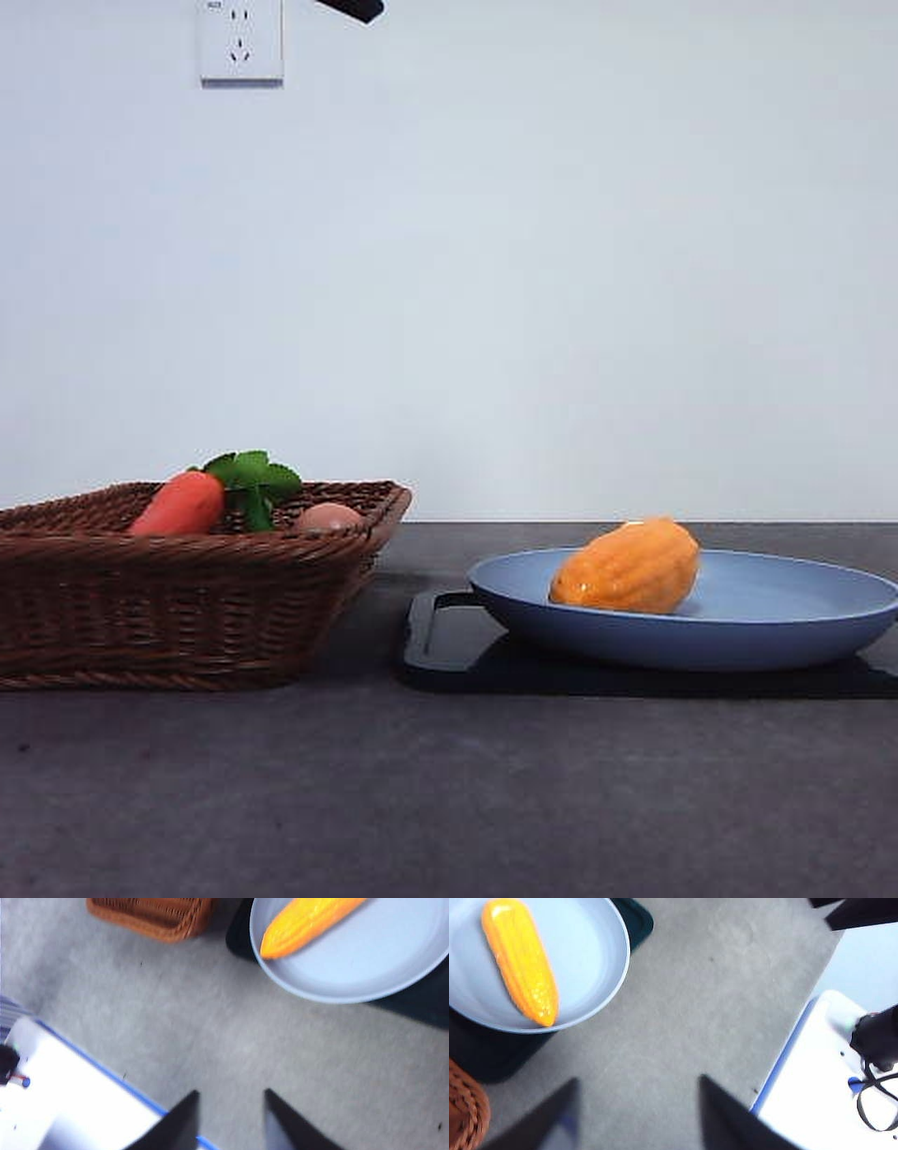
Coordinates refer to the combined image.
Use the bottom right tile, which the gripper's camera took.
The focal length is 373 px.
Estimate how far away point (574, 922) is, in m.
0.433
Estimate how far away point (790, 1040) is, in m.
0.451
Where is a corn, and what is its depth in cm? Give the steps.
Location: (520, 971)
Opposite edges: (499, 970), (545, 953)
Size in the image = sqrt((545 - 499)^2 + (970 - 953)^2) = 49 px
Real size: about 4.7 cm
Distance from the camera = focal length * real size / size in the image = 373 * 4.7 / 49 = 35.8 cm
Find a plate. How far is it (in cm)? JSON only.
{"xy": [454, 975], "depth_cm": 36.1}
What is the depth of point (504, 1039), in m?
0.356
